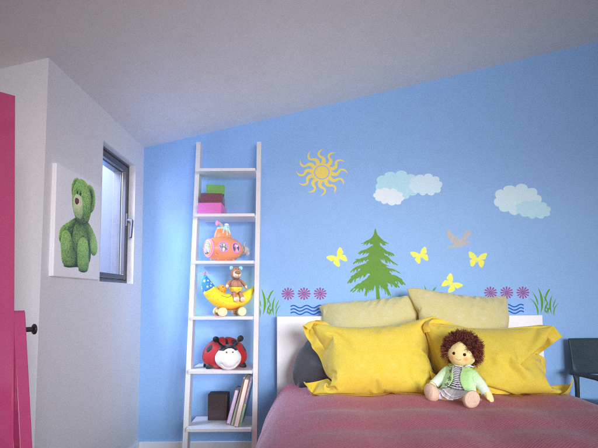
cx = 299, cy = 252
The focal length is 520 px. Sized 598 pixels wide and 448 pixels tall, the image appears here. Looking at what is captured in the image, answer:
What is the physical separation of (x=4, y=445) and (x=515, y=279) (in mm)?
2756

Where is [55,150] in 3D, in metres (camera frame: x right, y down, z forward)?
(-0.96, -0.40, 2.04)

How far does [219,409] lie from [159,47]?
1867 mm

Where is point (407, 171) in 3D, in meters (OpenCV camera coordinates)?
(0.67, -0.50, 3.17)

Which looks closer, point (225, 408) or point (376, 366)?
point (376, 366)

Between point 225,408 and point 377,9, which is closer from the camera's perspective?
point 377,9

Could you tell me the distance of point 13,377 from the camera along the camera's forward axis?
1324 millimetres

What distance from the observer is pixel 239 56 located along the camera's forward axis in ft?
7.66

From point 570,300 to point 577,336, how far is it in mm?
217

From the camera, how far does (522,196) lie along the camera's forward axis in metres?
3.15

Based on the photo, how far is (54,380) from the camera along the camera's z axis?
202cm

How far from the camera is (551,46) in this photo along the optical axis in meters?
3.13

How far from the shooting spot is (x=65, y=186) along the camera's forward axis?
208cm

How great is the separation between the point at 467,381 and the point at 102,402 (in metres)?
1.71

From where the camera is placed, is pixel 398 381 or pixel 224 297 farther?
pixel 224 297

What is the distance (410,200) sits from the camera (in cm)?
315

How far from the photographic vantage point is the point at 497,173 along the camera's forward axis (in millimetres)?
3168

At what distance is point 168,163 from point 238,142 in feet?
1.47

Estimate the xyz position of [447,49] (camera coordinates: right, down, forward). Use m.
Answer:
(0.80, -1.10, 2.80)

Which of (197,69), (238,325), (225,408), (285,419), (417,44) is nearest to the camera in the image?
(285,419)

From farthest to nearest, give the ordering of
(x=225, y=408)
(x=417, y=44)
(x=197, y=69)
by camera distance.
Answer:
(x=225, y=408) > (x=417, y=44) > (x=197, y=69)

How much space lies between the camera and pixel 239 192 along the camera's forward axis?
3.16 meters

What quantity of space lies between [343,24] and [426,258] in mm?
1462
